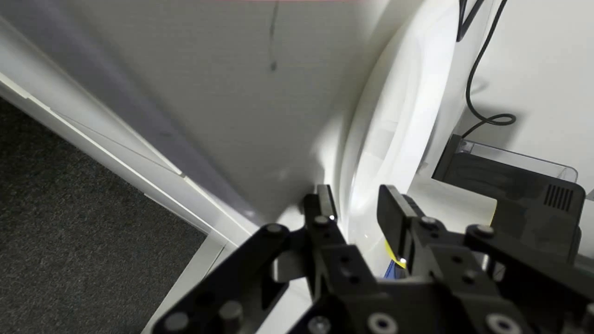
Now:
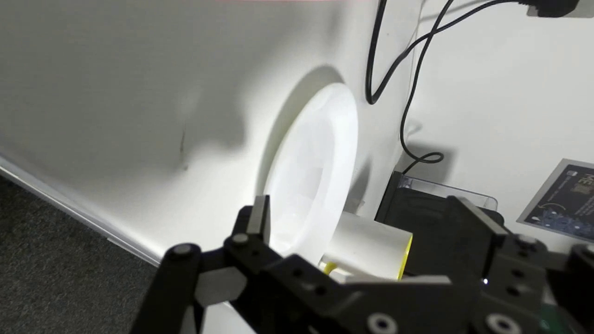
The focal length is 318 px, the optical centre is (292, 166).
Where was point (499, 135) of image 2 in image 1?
[586, 96]
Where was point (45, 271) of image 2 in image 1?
[86, 221]
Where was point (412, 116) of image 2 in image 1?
[479, 72]
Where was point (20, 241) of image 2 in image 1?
[63, 192]
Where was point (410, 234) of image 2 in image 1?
[494, 200]
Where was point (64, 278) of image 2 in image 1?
[105, 230]
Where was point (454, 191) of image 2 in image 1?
[523, 158]
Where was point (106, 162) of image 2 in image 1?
[168, 19]
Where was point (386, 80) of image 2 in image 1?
[473, 15]
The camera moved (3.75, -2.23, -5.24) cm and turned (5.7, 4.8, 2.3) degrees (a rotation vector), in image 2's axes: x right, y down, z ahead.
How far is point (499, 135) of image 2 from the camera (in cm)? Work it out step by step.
In image 1: (586, 96)
Lens distortion: small
With the camera's turn undone = (586, 96) rotated by (-5.7, -4.8, -2.3) degrees = (533, 122)
Disparity in x = 533 - 499 = 34 px
Pixels from centre = 533 - 292 = 241 px
Depth = (focal length * move right - pixels from centre * move ahead) / disparity = (318 * 3.75 - 241 * (-5.24)) / 34 = (1192.5 - (-1262.84)) / 34 = 2455.34 / 34 = 72.2 cm
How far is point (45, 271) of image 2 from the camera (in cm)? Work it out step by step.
In image 1: (86, 221)
Lens distortion: small
With the camera's turn undone = (86, 221) rotated by (-5.7, -4.8, -2.3) degrees = (43, 268)
Disparity in y = 268 - 271 = -3 px, too small to triangulate
Depth by eye ≈ 99.8 cm
